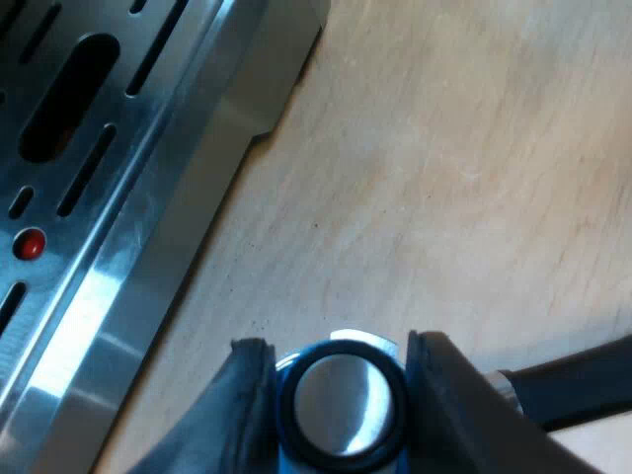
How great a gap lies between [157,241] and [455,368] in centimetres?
12.9

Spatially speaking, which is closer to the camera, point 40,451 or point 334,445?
point 334,445

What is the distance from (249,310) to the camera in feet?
0.768

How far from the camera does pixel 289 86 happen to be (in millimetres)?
252

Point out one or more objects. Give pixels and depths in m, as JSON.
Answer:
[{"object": "small red float", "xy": [30, 244], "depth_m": 0.190}, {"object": "blue tamper", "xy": [340, 414], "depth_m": 0.105}, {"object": "handle", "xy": [578, 382], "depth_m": 0.186}]

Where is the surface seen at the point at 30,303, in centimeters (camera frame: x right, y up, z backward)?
(-8.9, -1.6, -18.3)

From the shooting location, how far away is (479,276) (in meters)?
0.230

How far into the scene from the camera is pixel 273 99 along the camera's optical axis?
0.796 ft

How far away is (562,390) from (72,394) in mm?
148

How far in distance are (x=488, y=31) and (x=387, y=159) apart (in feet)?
0.254

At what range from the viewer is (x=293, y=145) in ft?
0.847

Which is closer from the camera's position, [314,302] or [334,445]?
[334,445]

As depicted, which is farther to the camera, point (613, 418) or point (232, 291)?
point (232, 291)

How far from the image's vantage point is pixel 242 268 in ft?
0.789

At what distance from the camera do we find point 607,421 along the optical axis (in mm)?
208

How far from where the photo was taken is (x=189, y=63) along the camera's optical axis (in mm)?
208

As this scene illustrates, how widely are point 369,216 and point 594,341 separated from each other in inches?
3.75

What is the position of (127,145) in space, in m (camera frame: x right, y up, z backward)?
(-0.065, 0.035, -0.198)
